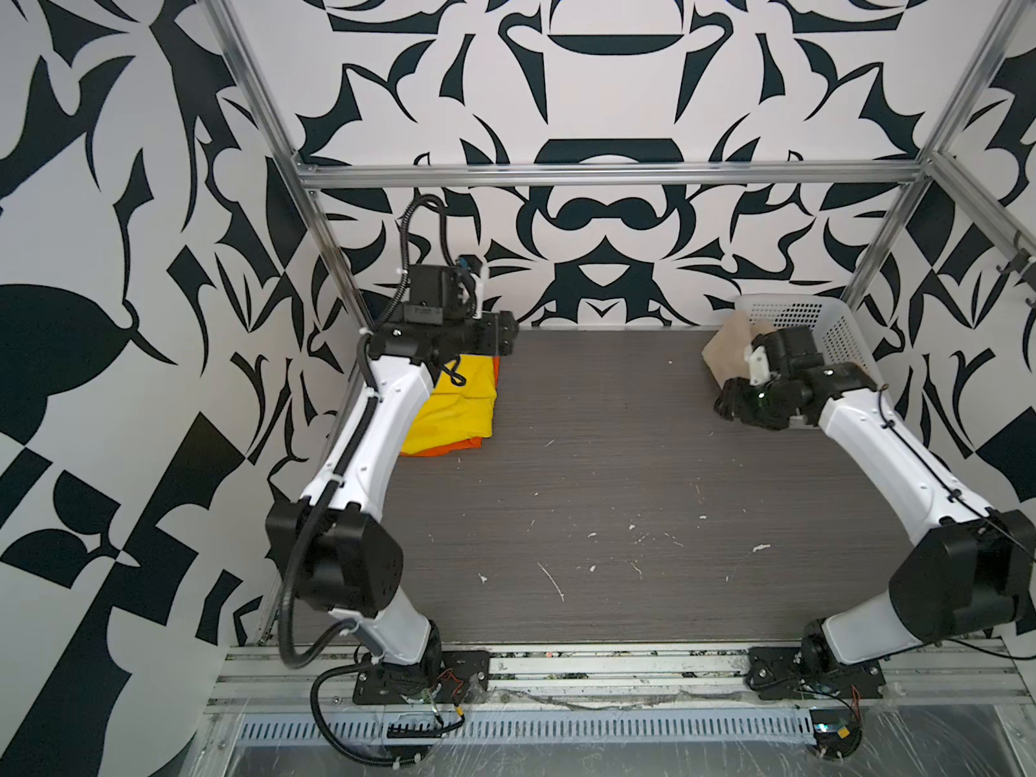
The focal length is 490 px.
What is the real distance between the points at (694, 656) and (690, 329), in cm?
76.7
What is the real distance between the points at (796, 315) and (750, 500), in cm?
50.5
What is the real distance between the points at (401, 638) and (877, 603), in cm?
54.3
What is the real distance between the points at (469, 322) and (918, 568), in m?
0.597
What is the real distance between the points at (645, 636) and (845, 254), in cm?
92.6
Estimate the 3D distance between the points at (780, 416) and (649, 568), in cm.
35.8
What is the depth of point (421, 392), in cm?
55.6
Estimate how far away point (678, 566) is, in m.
0.870
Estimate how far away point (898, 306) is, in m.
1.053
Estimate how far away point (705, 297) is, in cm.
123.1
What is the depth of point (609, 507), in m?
0.937
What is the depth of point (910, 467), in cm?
49.8
